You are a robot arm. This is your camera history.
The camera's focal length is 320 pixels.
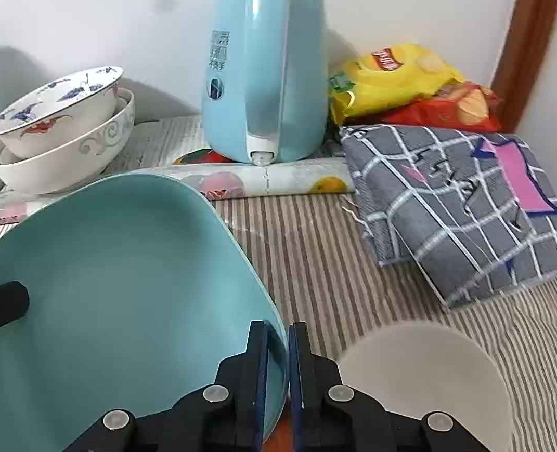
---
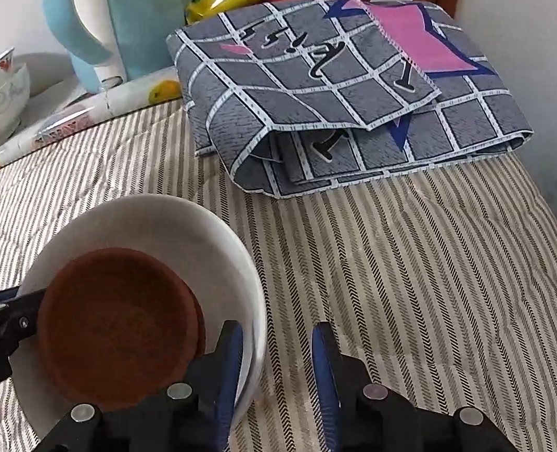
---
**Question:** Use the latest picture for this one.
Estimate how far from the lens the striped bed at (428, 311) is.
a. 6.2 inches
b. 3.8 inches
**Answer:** a

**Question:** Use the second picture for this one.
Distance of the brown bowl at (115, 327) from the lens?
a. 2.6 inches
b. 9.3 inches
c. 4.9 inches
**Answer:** c

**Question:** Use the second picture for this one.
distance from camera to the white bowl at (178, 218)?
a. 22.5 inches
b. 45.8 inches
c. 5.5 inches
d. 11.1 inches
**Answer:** c

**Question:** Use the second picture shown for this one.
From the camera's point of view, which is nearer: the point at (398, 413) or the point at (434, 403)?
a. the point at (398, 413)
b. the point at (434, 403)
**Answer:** a

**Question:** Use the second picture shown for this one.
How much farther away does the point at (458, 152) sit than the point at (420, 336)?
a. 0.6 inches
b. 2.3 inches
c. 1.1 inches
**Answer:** b

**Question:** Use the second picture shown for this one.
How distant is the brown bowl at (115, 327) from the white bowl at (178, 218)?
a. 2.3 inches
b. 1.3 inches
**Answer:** a

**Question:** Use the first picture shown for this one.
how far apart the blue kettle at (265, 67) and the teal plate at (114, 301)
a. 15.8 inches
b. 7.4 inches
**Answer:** b

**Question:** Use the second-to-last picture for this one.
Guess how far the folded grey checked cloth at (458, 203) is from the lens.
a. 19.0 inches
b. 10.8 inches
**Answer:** b

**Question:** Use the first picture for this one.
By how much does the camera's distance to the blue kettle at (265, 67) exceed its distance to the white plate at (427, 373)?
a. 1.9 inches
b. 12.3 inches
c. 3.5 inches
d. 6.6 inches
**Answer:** a

